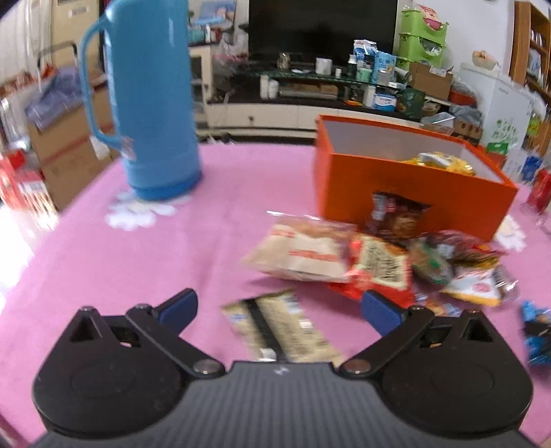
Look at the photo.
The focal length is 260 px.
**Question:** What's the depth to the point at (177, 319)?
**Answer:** ~10.6 cm

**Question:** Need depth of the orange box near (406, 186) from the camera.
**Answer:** ~26.1 cm

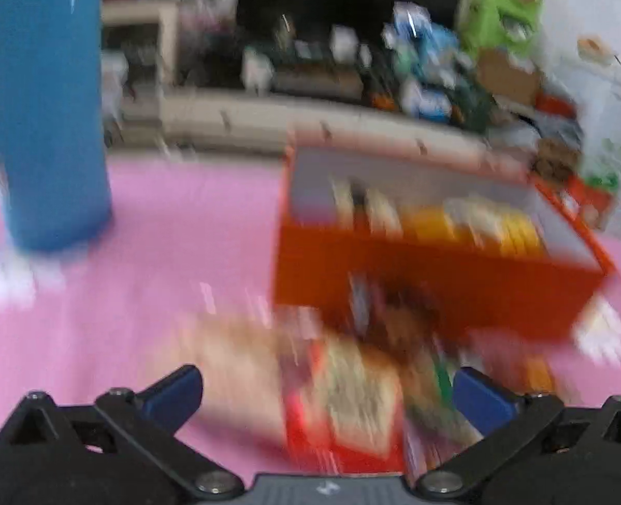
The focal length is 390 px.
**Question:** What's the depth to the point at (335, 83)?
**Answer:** ~150.6 cm

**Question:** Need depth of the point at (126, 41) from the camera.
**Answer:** ~140.1 cm

